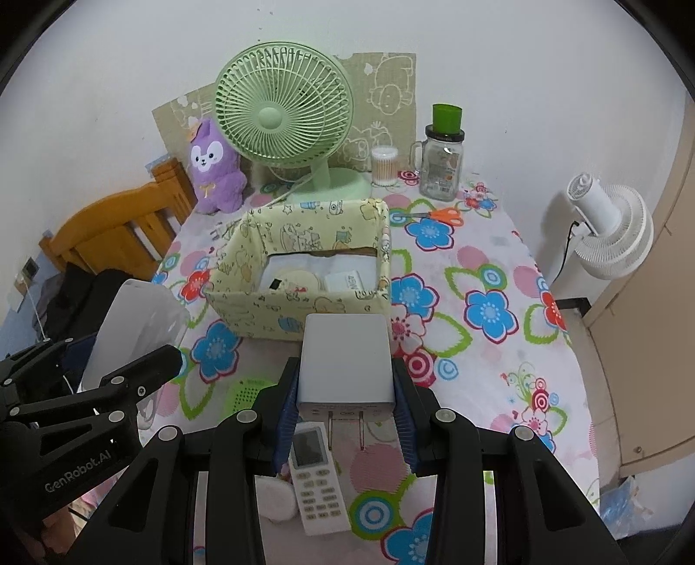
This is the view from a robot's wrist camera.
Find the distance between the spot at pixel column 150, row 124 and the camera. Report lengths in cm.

about 41.7 centimetres

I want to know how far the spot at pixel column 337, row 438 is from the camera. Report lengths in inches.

about 10.0 inches

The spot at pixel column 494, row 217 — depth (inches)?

about 17.2 inches

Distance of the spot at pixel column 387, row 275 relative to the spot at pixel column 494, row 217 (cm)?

about 33.4 centimetres

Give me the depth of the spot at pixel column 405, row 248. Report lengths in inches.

about 15.9 inches

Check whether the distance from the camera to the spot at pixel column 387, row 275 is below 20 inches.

yes

